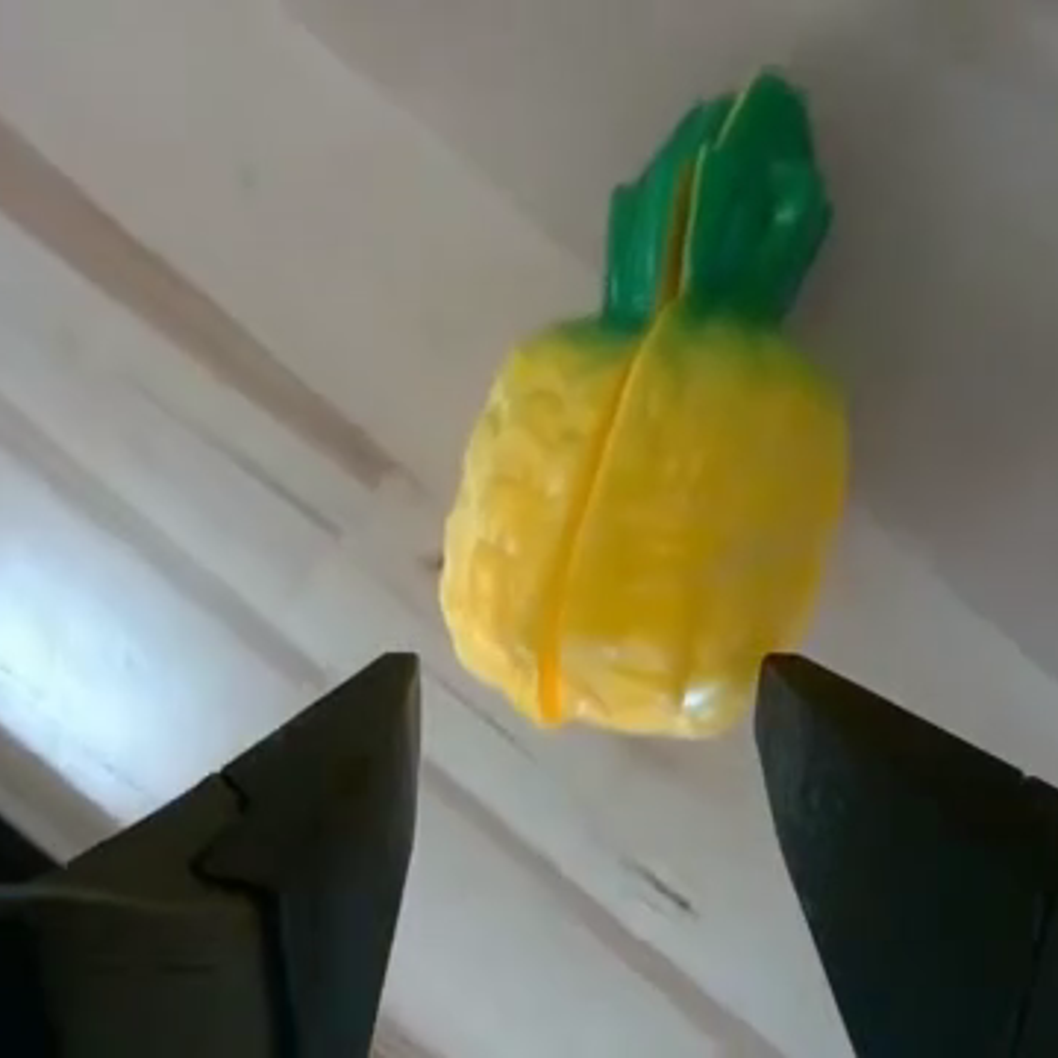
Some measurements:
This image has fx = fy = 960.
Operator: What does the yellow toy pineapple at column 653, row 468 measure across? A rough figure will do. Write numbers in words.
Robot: Four centimetres.
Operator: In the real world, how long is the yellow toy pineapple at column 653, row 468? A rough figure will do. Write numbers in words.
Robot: Eight centimetres.
